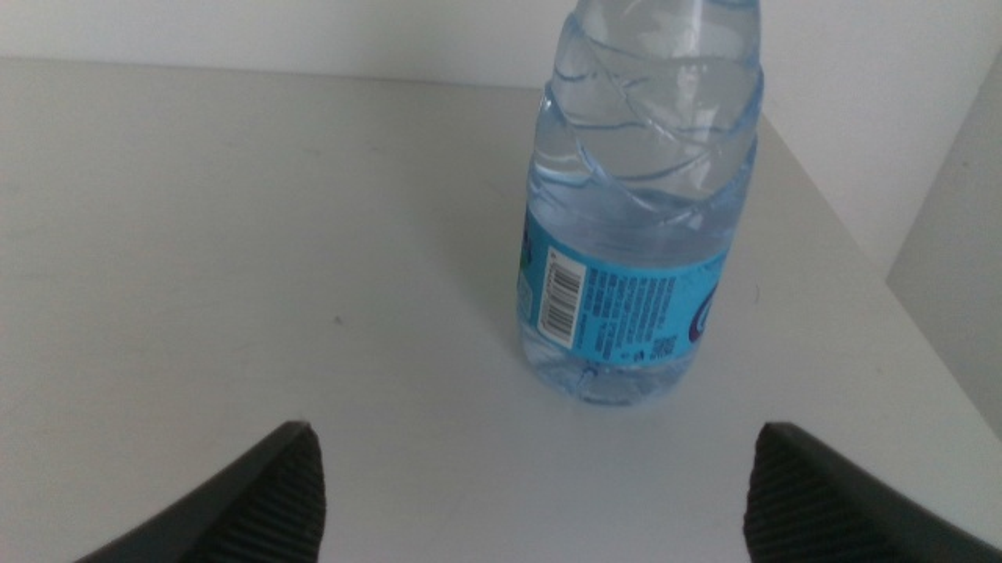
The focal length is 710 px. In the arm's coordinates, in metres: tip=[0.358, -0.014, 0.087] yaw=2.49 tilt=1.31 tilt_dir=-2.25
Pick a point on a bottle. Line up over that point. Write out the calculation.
Bottle: pixel (642, 114)
Spot straight below the gripper: below the picture
Offset right in the picture ≈ 0.028 m
Offset up in the picture ≈ 0.097 m
Picture right, in the arm's axes = (cos(yaw), sin(yaw)) = (cos(2.49), sin(2.49)) = (-0.795, 0.606)
Picture up, in the arm's axes = (-sin(yaw), cos(yaw)) = (-0.606, -0.795)
Move = offset right · picture right + offset up · picture up = 0.028 · (-0.795, 0.606) + 0.097 · (-0.606, -0.795) = (-0.081, -0.060) m
Target = tip + move = (0.358, -0.014) + (-0.081, -0.060) = (0.277, -0.074) m
Distance to move = √((-0.081)² + (-0.060)²) = 0.101 m
Lined up before moving (within 0.02 m)? 0.101 ≥ 0.02, so no
